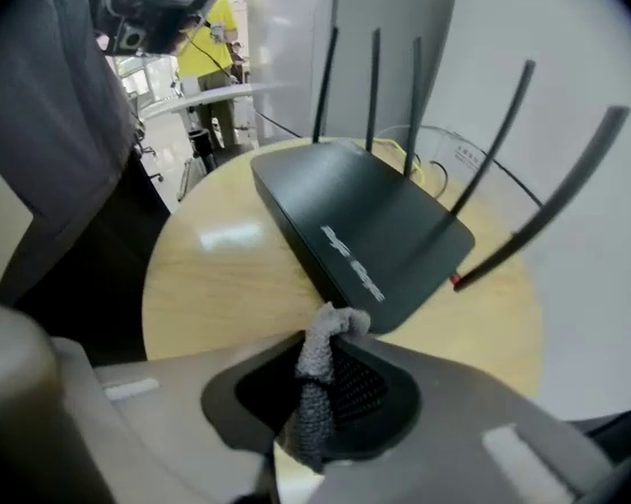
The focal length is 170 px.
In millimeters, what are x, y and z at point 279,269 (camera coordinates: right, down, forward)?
(-36, 17, 169)

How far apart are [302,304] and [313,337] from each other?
2.17 inches

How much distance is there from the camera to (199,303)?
142mm

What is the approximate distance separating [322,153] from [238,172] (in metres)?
0.149

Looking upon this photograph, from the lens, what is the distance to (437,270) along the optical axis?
0.125m

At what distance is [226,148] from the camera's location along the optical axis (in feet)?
2.612

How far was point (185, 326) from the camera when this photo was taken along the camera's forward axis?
12.9 cm

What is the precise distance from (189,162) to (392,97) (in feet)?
3.149

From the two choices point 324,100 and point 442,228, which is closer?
point 442,228

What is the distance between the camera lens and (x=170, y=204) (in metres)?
1.237

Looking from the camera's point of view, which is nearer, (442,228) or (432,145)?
(442,228)

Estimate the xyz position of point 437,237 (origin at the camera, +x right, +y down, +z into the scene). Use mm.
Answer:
(115, -14, 143)

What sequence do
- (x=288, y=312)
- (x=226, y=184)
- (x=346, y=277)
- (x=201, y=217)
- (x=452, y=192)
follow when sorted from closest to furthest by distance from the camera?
(x=346, y=277)
(x=288, y=312)
(x=201, y=217)
(x=226, y=184)
(x=452, y=192)

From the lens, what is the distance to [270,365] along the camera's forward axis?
0.225ft

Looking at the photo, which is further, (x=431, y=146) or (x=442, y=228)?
(x=431, y=146)

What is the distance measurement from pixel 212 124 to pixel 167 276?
5.019ft

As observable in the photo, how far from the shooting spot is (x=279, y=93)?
40.8cm

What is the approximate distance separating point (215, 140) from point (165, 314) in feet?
5.166

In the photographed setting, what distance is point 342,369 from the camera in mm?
83

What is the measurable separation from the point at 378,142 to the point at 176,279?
1.587 ft

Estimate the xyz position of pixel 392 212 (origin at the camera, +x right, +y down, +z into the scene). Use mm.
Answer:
(76, -39, 158)

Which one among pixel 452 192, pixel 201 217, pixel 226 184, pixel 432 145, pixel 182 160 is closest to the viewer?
pixel 201 217

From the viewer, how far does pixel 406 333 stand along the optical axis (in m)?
0.137
